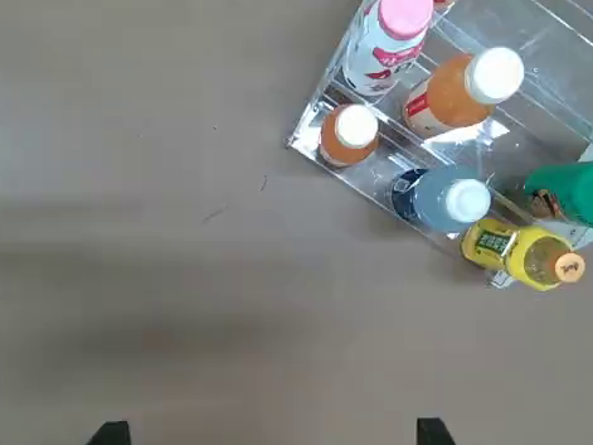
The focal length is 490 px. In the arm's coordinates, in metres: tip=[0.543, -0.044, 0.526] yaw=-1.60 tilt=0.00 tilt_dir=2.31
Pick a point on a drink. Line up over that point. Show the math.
Drink: pixel (463, 88)
Spot straight below the gripper: (301, 246)
Error right in the picture ≈ 0.134 m
Error up in the picture ≈ 0.153 m
Picture right, in the arm's axes = (cos(yaw), sin(yaw)) = (cos(-1.60), sin(-1.60)) = (-0.029, -1.000)
Picture up, in the arm's axes = (-sin(yaw), cos(yaw)) = (1.000, -0.029)
Move = error right * picture right + error up * picture up = 0.134 * (-0.029, -1.000) + 0.153 * (1.000, -0.029) = (0.149, -0.138) m
New position = tip + move = (0.543, -0.044) + (0.149, -0.138) = (0.692, -0.182) m
Length of the move = sqrt(0.149^2 + (-0.138)^2) = 0.203 m
Lined up already (within 0.02 m)? 0.203 >= 0.02, so no
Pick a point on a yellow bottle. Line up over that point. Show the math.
Yellow bottle: pixel (539, 259)
Spot straight below the gripper: (301, 246)
Error right in the picture ≈ 0.241 m
Error up in the picture ≈ 0.004 m
Picture right, in the arm's axes = (cos(yaw), sin(yaw)) = (cos(-1.60), sin(-1.60)) = (-0.029, -1.000)
Picture up, in the arm's axes = (-sin(yaw), cos(yaw)) = (1.000, -0.029)
Move = error right * picture right + error up * picture up = 0.241 * (-0.029, -1.000) + 0.004 * (1.000, -0.029) = (-0.003, -0.241) m
New position = tip + move = (0.543, -0.044) + (-0.003, -0.241) = (0.540, -0.285) m
Length of the move = sqrt((-0.003)^2 + (-0.241)^2) = 0.241 m
Lined up already (within 0.02 m)? 0.241 >= 0.02, so no
